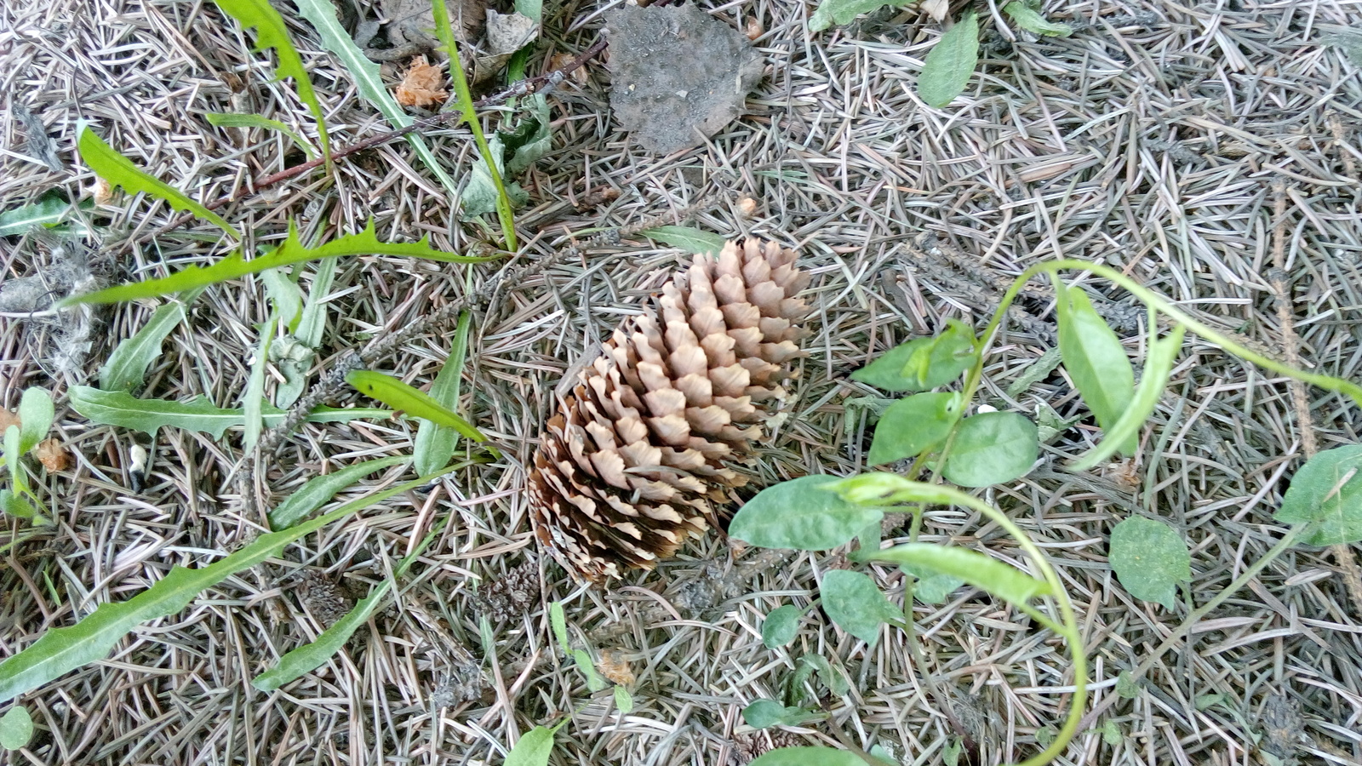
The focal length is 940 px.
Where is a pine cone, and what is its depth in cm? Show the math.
Position in the image: (669, 414)
Edges: (563, 562), (783, 251)
Span in pixels = √((783 - 563)² + (562 - 251)²) = 381 px
Real span ≈ 9.0 cm
Distance from the camera = focal length × real span / span in pixels = 940 × 9.0 / 381 = 22.2 cm
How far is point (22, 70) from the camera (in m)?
0.261
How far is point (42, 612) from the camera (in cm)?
24.4
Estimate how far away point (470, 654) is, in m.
0.240
